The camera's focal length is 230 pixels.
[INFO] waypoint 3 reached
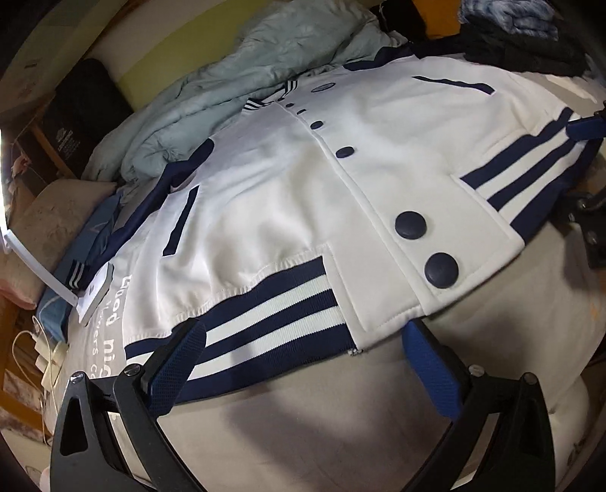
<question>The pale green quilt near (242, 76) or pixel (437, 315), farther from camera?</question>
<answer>the pale green quilt near (242, 76)</answer>
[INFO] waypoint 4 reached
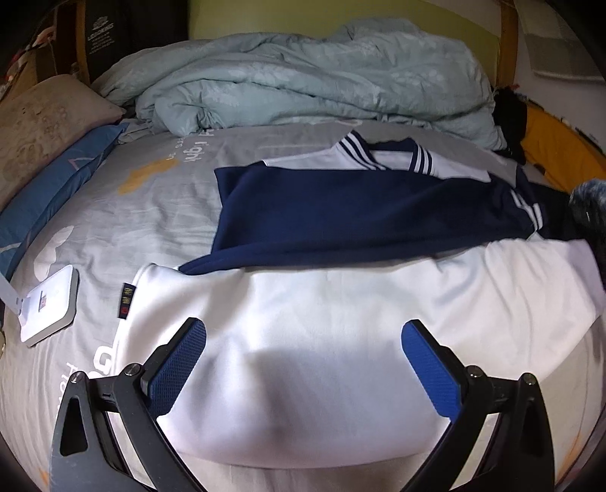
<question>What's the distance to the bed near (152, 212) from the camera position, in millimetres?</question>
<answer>276 millimeters</answer>
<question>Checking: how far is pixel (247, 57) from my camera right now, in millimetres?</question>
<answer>434 millimeters</answer>
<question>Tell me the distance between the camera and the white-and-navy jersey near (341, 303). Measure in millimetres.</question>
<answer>164 millimeters</answer>
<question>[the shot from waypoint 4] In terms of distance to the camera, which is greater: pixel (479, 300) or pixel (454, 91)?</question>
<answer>pixel (454, 91)</answer>
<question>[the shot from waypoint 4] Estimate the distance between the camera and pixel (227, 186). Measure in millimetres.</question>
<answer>292 millimeters</answer>
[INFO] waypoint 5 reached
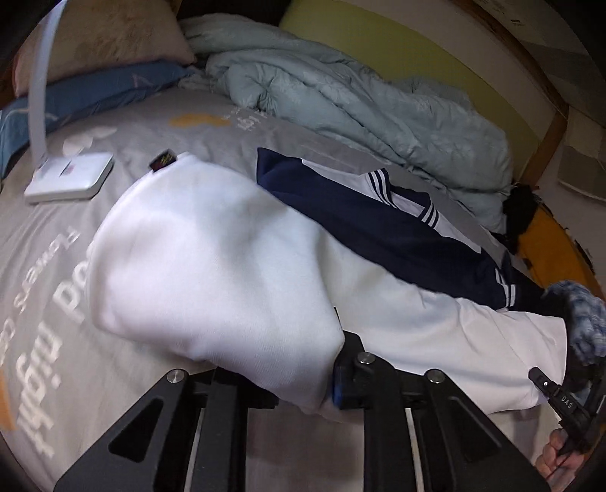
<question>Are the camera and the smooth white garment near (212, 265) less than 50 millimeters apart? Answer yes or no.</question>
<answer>no</answer>
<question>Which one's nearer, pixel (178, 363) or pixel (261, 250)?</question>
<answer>pixel (261, 250)</answer>
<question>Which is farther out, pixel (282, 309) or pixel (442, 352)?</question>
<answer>pixel (442, 352)</answer>
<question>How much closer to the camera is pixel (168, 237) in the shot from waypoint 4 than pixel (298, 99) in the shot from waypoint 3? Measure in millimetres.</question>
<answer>208 millimeters</answer>
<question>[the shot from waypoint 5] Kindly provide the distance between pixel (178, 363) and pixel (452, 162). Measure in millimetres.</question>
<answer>754 millimeters</answer>
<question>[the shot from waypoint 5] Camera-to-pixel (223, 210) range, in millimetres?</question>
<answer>101 millimeters</answer>
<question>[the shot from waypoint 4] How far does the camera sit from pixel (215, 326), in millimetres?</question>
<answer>138 millimeters</answer>
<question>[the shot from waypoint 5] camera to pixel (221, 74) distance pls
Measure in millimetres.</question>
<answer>520 millimeters</answer>
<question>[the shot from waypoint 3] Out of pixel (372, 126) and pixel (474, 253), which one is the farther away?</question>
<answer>pixel (372, 126)</answer>
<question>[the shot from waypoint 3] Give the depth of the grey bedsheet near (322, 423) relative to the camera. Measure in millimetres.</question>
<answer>87 millimeters</answer>
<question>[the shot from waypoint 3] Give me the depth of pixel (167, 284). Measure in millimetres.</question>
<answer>186 millimeters</answer>
